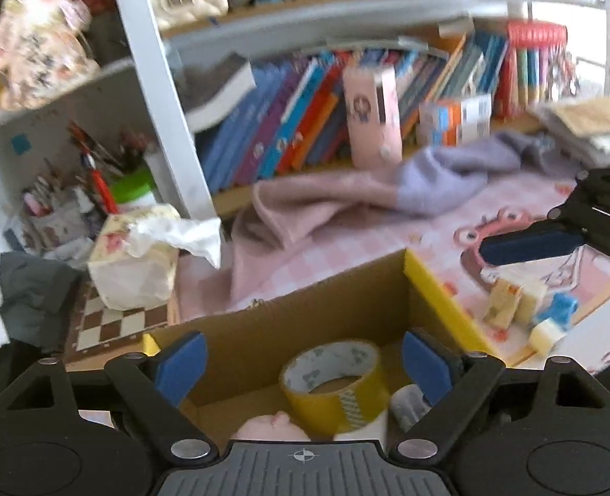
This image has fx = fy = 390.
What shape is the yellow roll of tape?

A ring, like a short hollow cylinder.

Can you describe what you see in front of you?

I see a cluttered desk with an open cardboard box close to my gripper, holding a roll of tape and a few other items. Behind it are a tissue pack, a crumpled pink and purple cloth, and a pink patterned mat with some small blocks on it. A shelf full of leaning books runs along the back.

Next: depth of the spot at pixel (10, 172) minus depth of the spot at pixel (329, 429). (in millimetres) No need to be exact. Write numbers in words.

Three hundred forty-six millimetres

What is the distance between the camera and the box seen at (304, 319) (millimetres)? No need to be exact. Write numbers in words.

Three hundred thirty millimetres

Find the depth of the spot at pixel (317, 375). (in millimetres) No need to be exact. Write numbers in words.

Three hundred fifty-seven millimetres

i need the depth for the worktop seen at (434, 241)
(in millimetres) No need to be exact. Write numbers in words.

Five hundred thirteen millimetres

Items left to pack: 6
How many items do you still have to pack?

I still have 6 items left to pack.

